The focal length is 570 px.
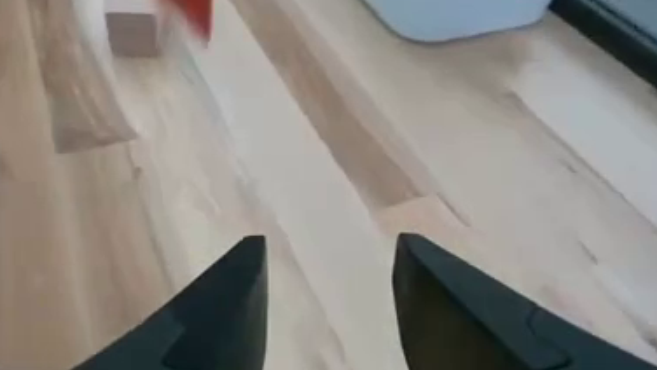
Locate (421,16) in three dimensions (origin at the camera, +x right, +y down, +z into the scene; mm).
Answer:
(60, -108, 368)

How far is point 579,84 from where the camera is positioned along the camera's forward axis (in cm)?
37.4

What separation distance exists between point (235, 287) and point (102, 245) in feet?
0.592

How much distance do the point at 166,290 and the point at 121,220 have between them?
0.142ft

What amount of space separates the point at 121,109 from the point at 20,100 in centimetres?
5.5

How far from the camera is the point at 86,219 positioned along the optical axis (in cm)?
24.9

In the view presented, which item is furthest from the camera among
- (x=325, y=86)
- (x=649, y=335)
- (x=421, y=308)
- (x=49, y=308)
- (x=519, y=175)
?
(x=325, y=86)

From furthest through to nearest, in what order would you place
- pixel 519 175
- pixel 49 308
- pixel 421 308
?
pixel 519 175
pixel 49 308
pixel 421 308

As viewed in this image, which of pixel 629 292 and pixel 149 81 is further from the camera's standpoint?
pixel 149 81

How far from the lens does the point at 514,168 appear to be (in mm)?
310

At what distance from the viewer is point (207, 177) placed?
277 millimetres

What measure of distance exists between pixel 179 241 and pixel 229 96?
0.106 metres

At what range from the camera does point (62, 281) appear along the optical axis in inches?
8.90

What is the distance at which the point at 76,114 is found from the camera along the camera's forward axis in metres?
0.295

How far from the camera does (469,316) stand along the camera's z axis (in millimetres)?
75

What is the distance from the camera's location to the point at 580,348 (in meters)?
0.067

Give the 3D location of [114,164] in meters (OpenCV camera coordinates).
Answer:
(-0.106, -0.010, 0.274)

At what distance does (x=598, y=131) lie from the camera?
34.3 centimetres

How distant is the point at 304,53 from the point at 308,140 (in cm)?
8.2

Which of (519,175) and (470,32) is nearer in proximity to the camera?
(519,175)

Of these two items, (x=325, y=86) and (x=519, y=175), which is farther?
(x=325, y=86)

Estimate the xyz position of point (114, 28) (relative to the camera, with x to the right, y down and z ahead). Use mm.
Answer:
(-126, -92, 324)

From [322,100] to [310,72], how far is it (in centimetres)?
2.8
